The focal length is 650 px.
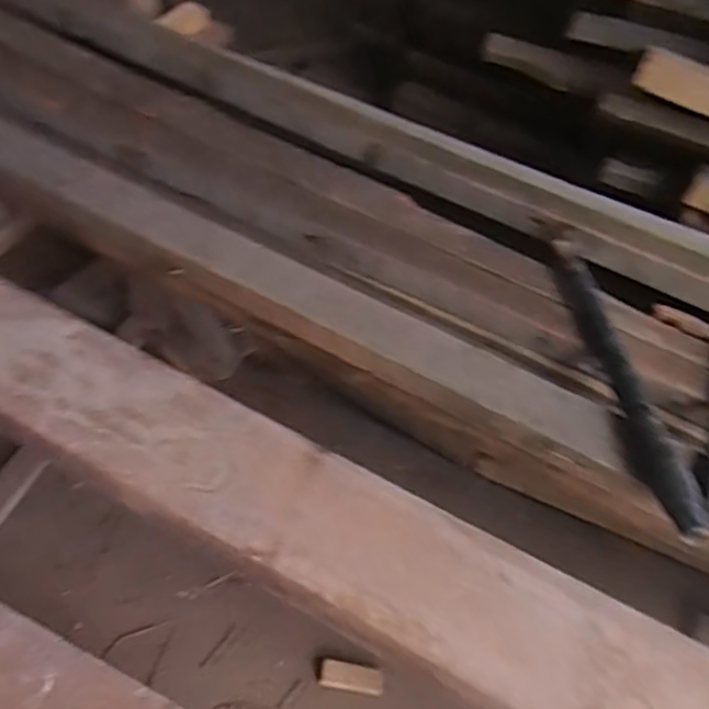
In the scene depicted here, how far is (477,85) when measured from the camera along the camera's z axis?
5.248ft

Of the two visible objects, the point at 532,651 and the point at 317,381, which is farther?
the point at 317,381

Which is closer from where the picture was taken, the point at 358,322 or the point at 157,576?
the point at 358,322

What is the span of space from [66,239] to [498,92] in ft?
3.534

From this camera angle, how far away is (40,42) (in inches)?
31.10

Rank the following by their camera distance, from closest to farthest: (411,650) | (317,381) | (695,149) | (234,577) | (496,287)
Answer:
1. (411,650)
2. (496,287)
3. (695,149)
4. (234,577)
5. (317,381)

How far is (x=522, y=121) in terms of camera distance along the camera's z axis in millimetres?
1621

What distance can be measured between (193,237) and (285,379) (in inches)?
33.32

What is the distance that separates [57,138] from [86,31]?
0.200 m

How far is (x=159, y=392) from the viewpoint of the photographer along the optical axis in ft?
1.866

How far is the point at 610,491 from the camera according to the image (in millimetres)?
603

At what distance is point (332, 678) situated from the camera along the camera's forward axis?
3.861 feet

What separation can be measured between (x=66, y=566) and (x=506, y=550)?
3.115 ft

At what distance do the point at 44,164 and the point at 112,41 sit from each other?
264 mm

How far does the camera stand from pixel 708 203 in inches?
41.15

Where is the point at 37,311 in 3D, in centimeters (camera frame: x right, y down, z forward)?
(-29.5, -4.0, 58.9)

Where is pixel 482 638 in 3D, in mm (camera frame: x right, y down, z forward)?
(93, 209, 504)

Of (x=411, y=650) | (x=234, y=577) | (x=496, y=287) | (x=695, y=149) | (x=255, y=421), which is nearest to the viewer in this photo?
(x=411, y=650)

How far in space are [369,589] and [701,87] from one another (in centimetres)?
90.1

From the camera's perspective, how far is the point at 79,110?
2.300 ft

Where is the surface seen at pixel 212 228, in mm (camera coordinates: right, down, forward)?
(-151, -134, 678)

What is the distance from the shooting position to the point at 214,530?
0.519m

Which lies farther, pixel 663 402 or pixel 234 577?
pixel 234 577
